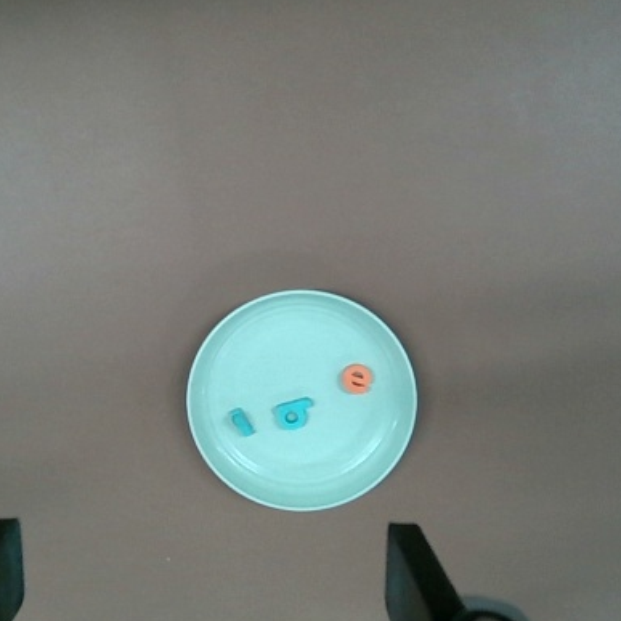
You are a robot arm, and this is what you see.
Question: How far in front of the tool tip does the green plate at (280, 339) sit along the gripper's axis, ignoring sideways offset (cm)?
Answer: 38.6

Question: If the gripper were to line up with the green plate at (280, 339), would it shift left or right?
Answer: right

